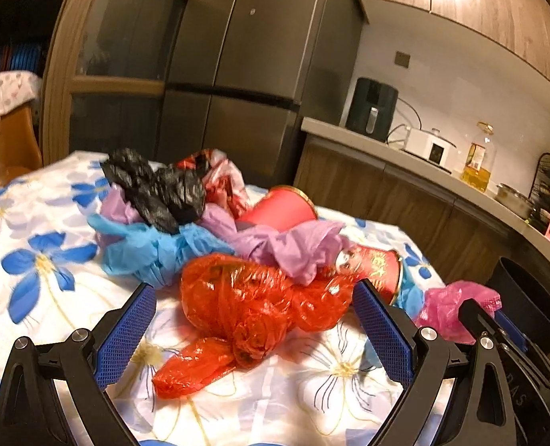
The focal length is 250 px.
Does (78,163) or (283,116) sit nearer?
(78,163)

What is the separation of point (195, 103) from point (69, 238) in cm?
92.6

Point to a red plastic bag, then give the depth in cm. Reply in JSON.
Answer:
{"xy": [245, 314], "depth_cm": 12.3}

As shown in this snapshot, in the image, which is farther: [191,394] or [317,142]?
[317,142]

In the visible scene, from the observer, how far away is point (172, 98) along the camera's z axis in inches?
38.48

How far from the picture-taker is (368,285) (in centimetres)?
10.2

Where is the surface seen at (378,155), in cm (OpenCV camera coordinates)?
(36.2, -23.0, 76.6)

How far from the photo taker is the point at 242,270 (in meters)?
0.136

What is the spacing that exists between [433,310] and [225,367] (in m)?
0.164

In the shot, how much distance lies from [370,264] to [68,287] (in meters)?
0.236

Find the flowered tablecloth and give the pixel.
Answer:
(18, 211)

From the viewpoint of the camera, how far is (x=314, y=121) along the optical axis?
83.6cm

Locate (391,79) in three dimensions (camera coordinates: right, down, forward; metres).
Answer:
(0.677, -0.798, 1.087)

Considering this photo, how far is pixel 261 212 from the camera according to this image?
0.218 m

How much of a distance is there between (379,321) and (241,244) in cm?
11.3

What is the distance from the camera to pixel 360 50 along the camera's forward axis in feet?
3.617

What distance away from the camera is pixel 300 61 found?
677mm

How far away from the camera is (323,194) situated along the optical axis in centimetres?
92.4

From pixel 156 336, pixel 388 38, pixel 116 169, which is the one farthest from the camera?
pixel 388 38
